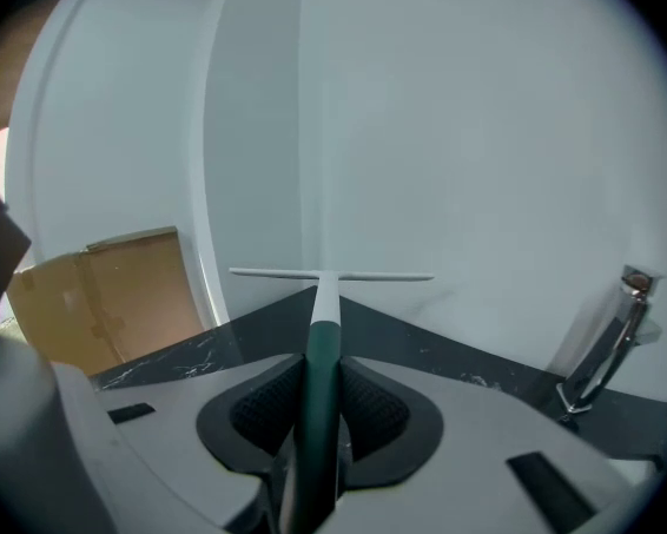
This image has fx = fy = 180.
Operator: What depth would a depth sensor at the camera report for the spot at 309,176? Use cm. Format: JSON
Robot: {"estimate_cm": 30.1}
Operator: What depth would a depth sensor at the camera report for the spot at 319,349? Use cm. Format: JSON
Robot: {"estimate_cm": 10.2}
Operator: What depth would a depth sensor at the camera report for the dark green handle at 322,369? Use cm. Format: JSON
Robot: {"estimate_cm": 9.5}
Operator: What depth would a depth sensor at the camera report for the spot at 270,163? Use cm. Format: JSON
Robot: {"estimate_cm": 28.8}
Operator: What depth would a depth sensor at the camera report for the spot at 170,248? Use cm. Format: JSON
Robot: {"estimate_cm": 44.5}
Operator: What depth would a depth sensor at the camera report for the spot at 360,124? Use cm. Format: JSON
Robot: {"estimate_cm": 20.5}
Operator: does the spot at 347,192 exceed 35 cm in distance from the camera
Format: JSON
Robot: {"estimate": false}
